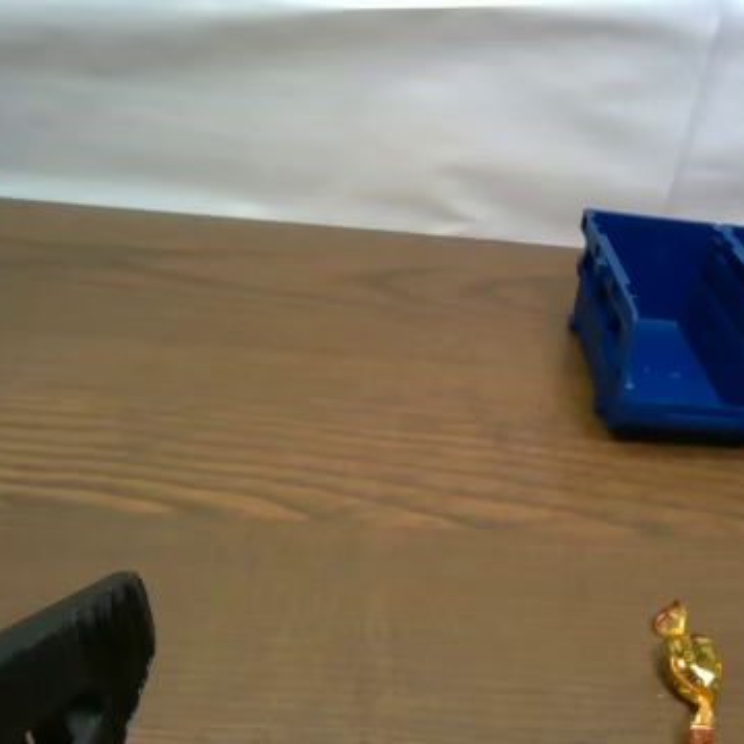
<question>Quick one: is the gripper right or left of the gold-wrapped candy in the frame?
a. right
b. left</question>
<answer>b</answer>
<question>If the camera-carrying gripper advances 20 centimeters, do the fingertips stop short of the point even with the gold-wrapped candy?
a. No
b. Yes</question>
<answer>a</answer>
